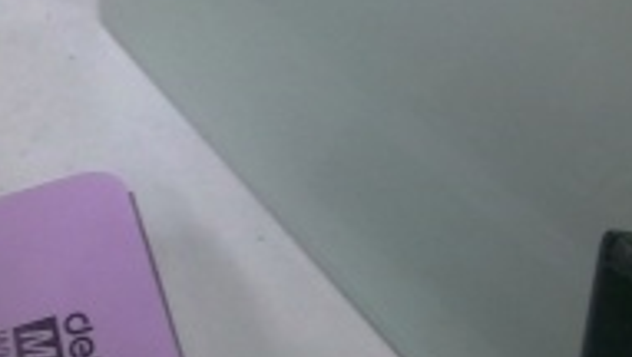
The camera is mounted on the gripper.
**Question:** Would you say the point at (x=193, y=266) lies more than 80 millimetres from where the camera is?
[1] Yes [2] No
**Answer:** [1]

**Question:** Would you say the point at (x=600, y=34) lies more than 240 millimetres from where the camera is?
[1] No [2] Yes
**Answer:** [1]

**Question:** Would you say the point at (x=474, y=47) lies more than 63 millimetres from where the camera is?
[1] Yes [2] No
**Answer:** [1]

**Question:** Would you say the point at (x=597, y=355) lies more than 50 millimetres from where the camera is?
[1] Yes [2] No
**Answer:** [1]

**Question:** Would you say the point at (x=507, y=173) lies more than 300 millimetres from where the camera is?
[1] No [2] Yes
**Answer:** [1]

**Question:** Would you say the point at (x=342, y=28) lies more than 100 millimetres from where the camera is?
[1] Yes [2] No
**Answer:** [1]

